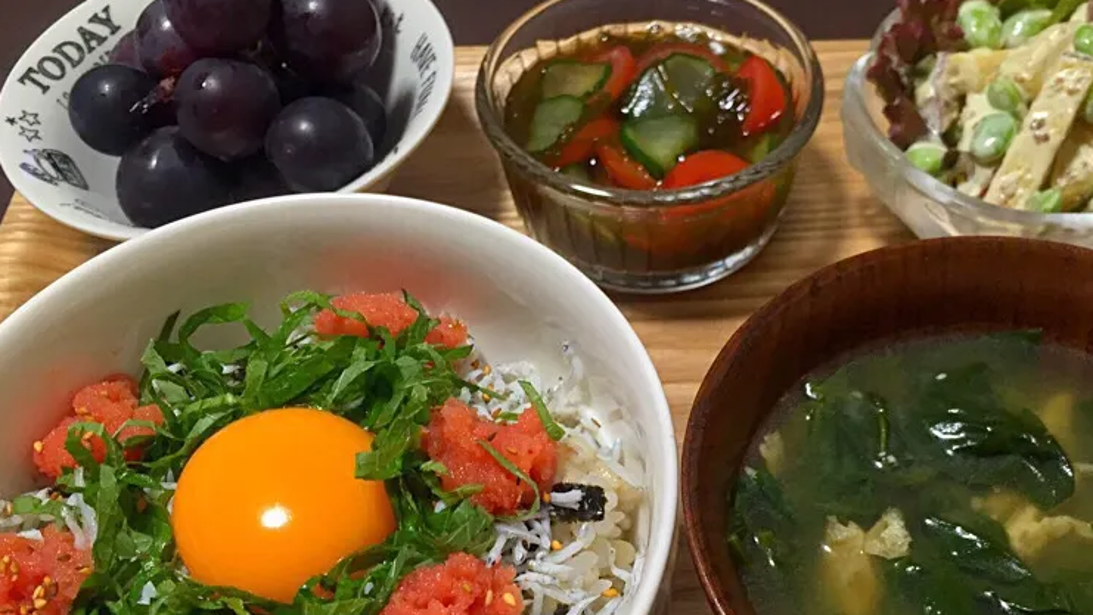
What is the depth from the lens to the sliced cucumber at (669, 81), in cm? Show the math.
Edge pixels: (629, 89), (716, 83)
Real size parallel to the image plane ≈ 2.3 cm
Apparent size = sqrt((716 - 629)^2 + (89 - 83)^2) = 87 px
Focal length ≈ 1190 px
Depth = focal length * real size / apparent size = 1190 * 2.3 / 87 = 31.5 cm
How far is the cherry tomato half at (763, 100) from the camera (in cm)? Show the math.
Edge pixels: (754, 55), (762, 134)
Real size parallel to the image plane ≈ 2.1 cm
Apparent size = sqrt((762 - 754)^2 + (134 - 55)^2) = 79 px
Depth = focal length * real size / apparent size = 1190 * 2.1 / 79 = 31.6 cm
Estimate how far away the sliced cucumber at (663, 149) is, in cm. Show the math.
Edge pixels: (620, 140), (697, 140)
Real size parallel to the image plane ≈ 2.0 cm
Apparent size = 697 - 620 = 77 px
Depth = focal length * real size / apparent size = 1190 * 2.0 / 77 = 30.9 cm
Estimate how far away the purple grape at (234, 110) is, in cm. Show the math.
Edge pixels: (175, 108), (280, 108)
Real size parallel to the image plane ≈ 2.5 cm
Apparent size = 280 - 175 = 105 px
Depth = focal length * real size / apparent size = 1190 * 2.5 / 105 = 28.3 cm
